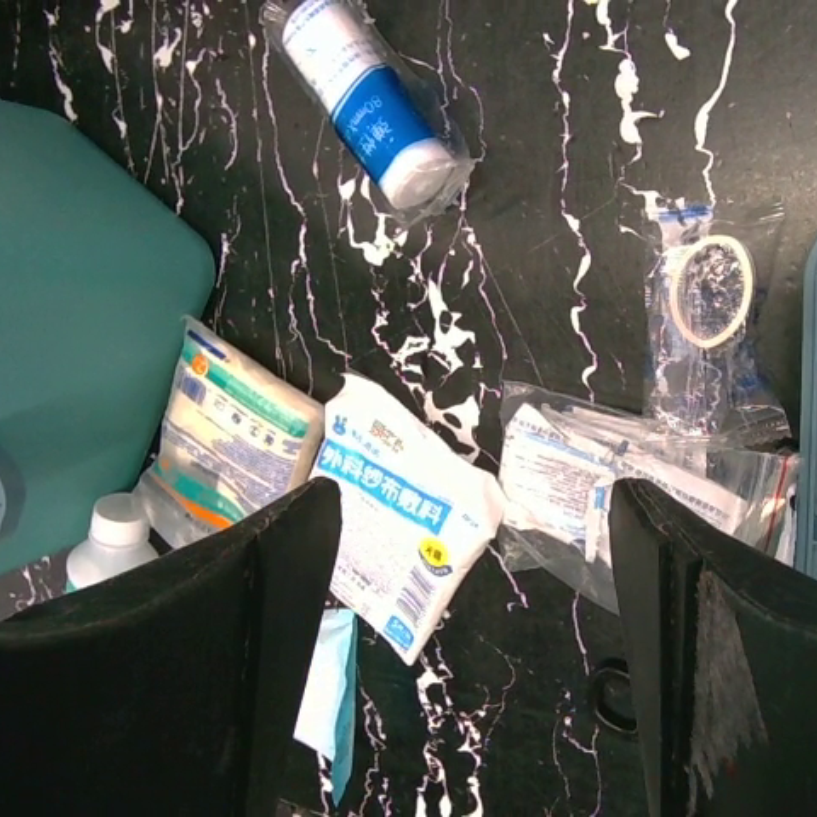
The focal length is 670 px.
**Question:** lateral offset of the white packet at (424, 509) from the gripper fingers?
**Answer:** Left 0.027 meters

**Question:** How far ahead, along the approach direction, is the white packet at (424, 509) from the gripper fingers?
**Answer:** About 0.067 meters

